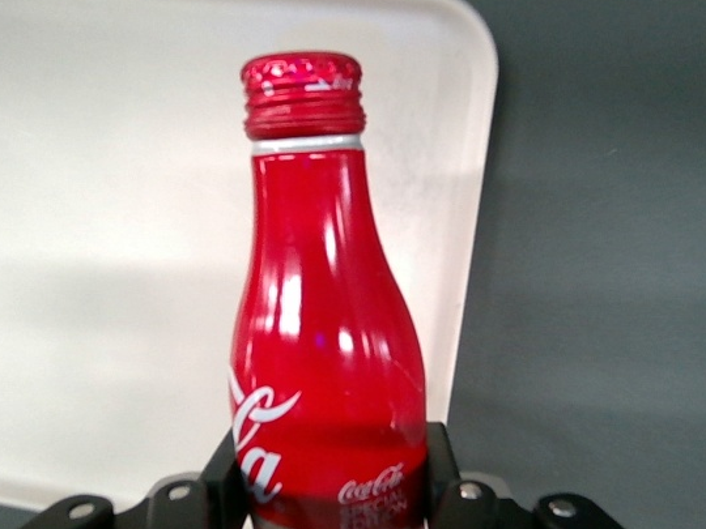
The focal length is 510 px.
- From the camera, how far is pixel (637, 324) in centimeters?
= 22.1
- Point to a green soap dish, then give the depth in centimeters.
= Green soap dish not visible
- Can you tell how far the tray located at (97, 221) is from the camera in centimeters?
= 25.0
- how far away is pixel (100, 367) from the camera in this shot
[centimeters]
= 25.7
